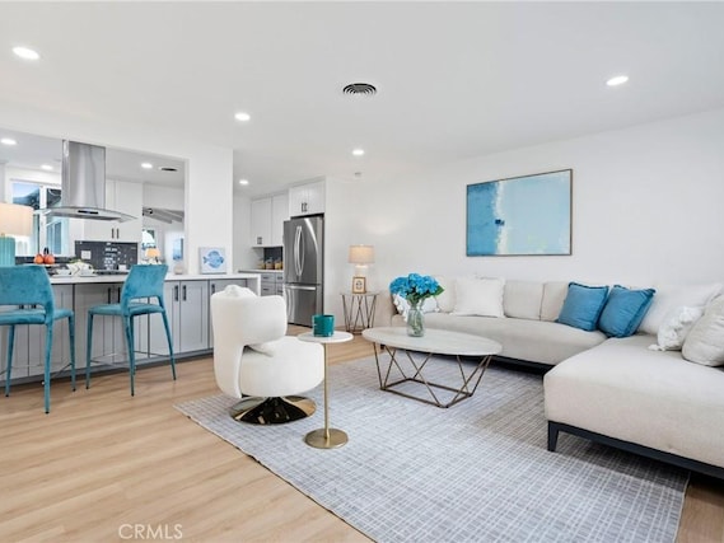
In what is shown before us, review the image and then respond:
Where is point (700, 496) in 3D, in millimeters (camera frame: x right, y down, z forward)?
(1522, 1015, 1848)

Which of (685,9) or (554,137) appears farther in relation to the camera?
(554,137)

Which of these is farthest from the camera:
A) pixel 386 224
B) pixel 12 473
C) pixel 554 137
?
pixel 386 224

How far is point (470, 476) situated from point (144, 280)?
9.15 ft

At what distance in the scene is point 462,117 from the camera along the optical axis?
11.8ft

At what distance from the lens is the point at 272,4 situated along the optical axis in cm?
198

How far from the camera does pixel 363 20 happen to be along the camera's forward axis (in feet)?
6.97

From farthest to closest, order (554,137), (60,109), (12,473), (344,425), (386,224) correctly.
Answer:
(386,224) > (554,137) > (60,109) > (344,425) > (12,473)

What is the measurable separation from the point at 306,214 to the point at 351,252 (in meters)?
1.14

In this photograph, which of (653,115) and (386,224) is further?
(386,224)

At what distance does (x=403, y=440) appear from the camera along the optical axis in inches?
90.6

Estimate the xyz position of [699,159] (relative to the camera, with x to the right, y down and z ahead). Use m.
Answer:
(2.90, -0.97, 3.53)

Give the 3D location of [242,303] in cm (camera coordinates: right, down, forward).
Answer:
(-70, 19, 228)

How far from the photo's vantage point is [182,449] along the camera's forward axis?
2137mm

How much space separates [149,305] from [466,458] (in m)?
2.70

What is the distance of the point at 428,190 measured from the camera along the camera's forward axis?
5.48 metres

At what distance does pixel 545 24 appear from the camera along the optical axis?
2187mm

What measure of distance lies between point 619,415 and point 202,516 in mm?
1973

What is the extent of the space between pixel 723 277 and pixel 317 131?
12.5 feet

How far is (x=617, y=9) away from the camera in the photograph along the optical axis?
6.80 ft

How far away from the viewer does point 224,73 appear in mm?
2690

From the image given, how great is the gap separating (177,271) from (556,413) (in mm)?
3733

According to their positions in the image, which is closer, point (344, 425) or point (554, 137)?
point (344, 425)
